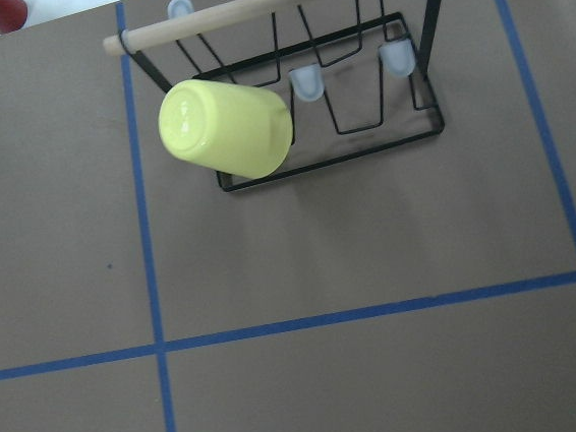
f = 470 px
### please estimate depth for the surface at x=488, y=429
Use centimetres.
40.9

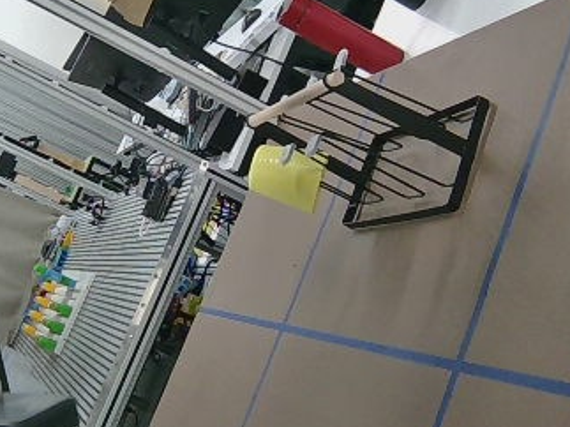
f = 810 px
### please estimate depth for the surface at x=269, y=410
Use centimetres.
104.6

